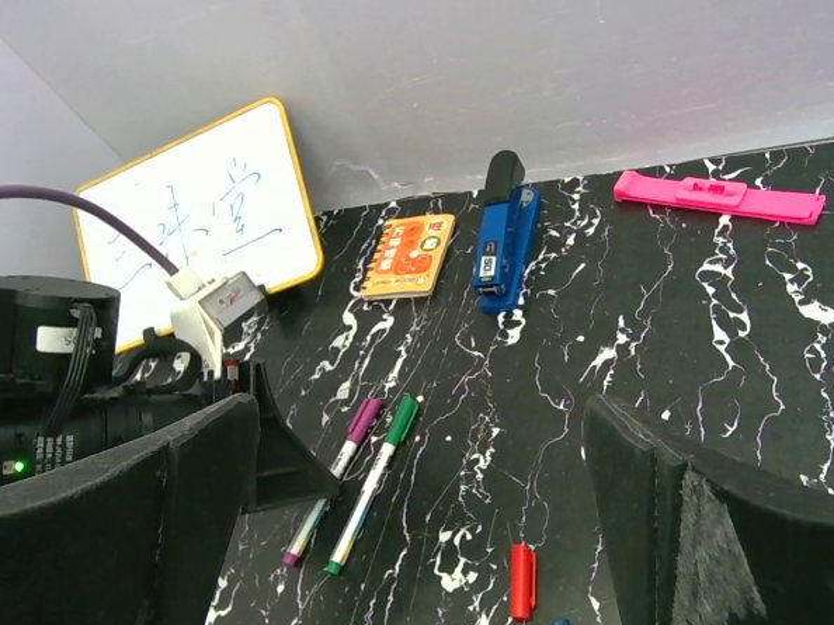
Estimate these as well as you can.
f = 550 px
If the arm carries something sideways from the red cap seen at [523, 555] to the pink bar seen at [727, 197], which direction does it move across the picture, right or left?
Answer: Right
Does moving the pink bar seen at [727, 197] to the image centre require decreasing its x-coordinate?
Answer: Yes
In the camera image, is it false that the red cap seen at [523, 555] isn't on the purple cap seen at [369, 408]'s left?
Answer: No
